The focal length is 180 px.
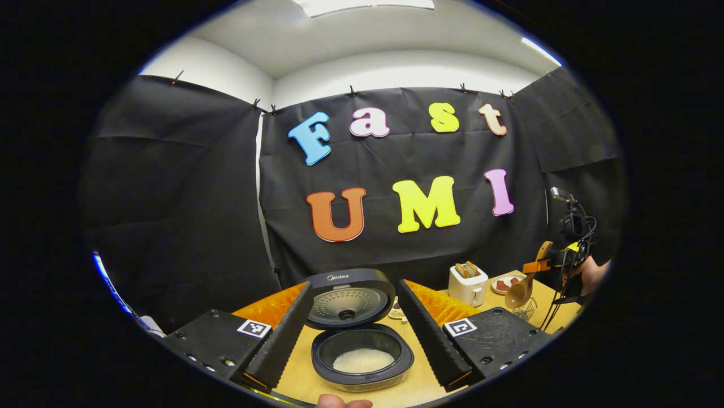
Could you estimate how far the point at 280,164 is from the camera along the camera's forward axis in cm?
98.3

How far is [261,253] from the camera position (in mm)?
868

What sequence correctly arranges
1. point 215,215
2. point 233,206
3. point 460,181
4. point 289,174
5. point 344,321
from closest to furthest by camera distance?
point 344,321 < point 215,215 < point 233,206 < point 460,181 < point 289,174

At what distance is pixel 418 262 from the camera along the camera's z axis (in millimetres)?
888

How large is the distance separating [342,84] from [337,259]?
1351 millimetres

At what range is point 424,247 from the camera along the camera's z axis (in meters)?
0.902

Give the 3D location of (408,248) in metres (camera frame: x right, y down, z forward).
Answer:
(0.251, 0.254, 0.909)

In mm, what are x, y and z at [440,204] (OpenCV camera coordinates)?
(425, -8, 907)

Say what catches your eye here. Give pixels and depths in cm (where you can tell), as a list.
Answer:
- white toaster (466,281): 54.3 cm
- wire chopstick holder (526,309)
- rice cooker (362,353)
- wooden table (302,377)

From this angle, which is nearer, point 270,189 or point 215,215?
point 215,215

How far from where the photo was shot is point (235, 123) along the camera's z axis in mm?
750

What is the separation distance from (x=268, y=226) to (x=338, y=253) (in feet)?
1.482

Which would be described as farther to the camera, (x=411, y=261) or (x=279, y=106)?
(x=279, y=106)

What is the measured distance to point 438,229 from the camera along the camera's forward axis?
910mm

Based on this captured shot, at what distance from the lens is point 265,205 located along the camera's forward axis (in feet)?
3.178

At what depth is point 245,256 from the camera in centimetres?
76.1

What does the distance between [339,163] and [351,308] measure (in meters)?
0.809

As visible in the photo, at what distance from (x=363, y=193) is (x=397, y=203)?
190 mm
